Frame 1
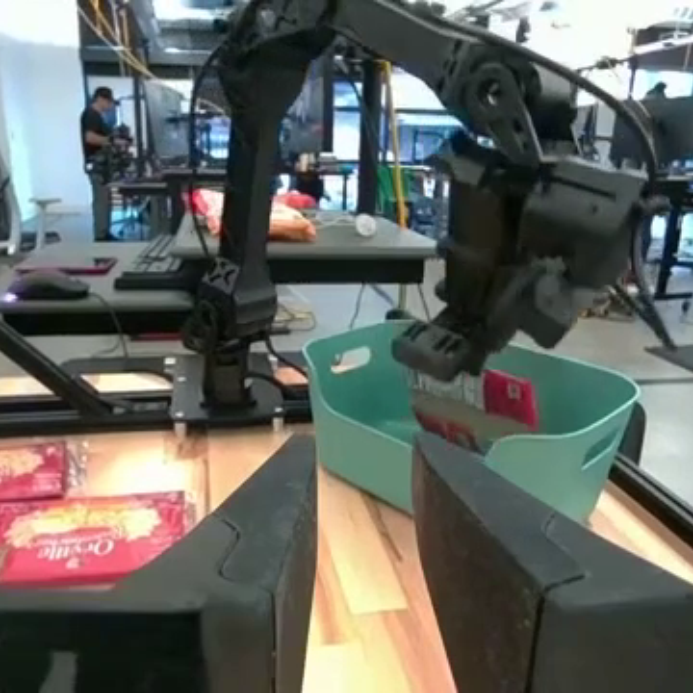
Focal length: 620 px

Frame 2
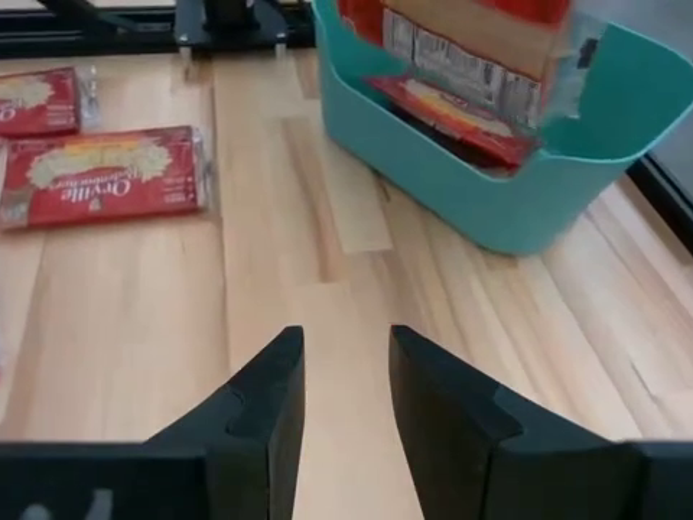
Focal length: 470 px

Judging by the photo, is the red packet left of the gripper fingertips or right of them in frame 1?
right
